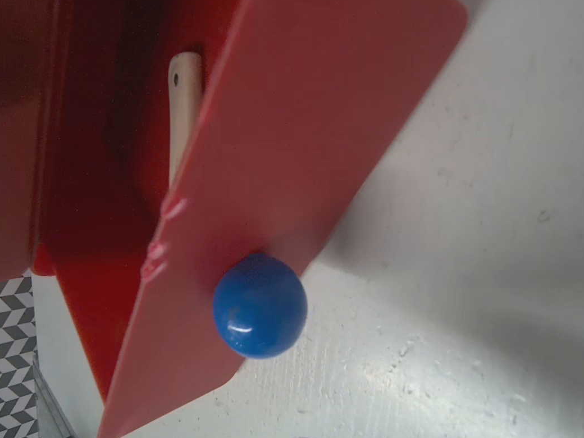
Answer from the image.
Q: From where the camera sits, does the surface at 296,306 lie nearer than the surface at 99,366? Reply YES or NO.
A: YES.
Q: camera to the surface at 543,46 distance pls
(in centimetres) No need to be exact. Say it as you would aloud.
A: Ten centimetres.
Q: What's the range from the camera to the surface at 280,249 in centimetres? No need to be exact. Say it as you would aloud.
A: Thirteen centimetres.
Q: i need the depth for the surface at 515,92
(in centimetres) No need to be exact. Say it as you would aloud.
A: Ten centimetres.
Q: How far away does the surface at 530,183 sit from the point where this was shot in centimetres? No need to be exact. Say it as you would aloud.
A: Ten centimetres.
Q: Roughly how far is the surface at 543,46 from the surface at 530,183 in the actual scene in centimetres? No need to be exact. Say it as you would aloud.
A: Three centimetres.
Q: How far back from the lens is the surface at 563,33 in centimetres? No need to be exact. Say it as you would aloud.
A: Ten centimetres.
